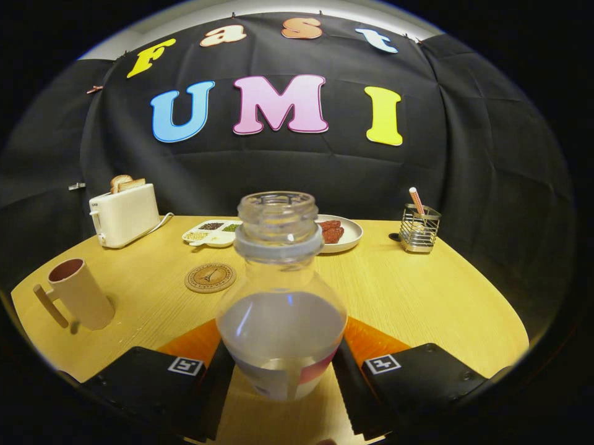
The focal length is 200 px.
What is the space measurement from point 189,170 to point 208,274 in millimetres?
582

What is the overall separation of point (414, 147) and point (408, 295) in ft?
2.266

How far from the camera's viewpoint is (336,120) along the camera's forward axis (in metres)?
0.638

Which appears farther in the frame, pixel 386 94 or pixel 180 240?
pixel 386 94

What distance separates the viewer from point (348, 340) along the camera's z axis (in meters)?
0.095

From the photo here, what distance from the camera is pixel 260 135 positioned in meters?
0.656

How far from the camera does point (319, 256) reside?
0.382 m

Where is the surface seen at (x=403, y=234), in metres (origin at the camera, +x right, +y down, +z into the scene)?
(0.247, 0.029, 0.425)

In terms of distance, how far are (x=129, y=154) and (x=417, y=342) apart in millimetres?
1158

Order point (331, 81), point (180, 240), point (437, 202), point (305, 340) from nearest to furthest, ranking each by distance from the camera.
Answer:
point (305, 340)
point (180, 240)
point (331, 81)
point (437, 202)

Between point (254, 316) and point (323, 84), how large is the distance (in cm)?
83.5

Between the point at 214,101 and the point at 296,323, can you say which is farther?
the point at 214,101

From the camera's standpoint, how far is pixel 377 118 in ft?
2.068

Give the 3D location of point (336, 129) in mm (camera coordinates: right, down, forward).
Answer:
(147, -384, 649)

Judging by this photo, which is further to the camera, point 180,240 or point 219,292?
point 180,240

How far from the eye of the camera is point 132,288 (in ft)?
0.805

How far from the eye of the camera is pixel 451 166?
64.5 centimetres

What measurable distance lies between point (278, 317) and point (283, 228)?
0.144 feet

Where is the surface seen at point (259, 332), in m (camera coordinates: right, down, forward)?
(-0.016, 0.055, 0.074)

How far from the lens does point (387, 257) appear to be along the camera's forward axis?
0.370 meters

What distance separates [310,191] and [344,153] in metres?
0.205

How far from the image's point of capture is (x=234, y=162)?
26.99 inches

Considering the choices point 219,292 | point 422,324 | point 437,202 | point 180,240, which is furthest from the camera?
point 437,202
